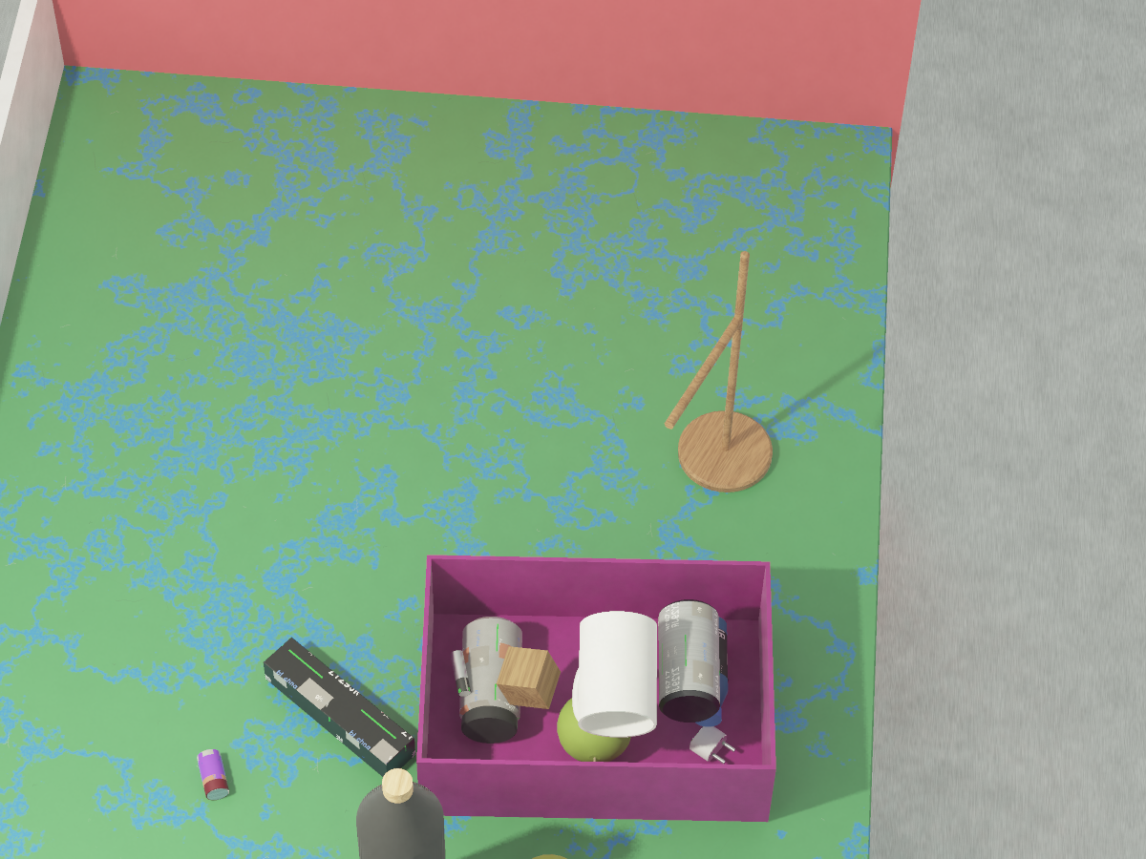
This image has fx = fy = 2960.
Query: What's the distance from my viewpoint to the mug near <616, 675>, in centimeters? No need to be exact. Say it as you would aloud.
Result: three hundred twelve centimetres
Query: How far does the cube near <528, 678> lie from the point of view of this shot, in centimeters? No need to be exact. Say it as you would aloud.
Result: three hundred twenty centimetres
Query: Which is further off, the battery near <213, 774> or the spot at <811, 221>?
Result: the spot at <811, 221>
Query: how far away is the spot at <1, 722> from the camera in this shot
(Unit: centimeters) No need to be exact. Say it as you would aloud.
Result: three hundred twenty-nine centimetres
Query: Compute the depth of the jar near <483, 674> in camera coordinates. (Unit: centimeters) No need to be exact. Say it as you would aloud.
Result: three hundred twenty-five centimetres
Query: Does the spot at <675, 785> appear closer to the camera than the spot at <880, 656> in this picture?
Result: yes
Query: At what distance from the camera does the spot at <297, 565> appear, in centimeters? No need to be exact. Say it as you would aloud.
Result: three hundred forty-one centimetres
Query: Let me know the depth of the spot at <583, 803>. (Unit: centimeters) No need to be exact. Say it as you would aloud.
Result: three hundred twenty centimetres
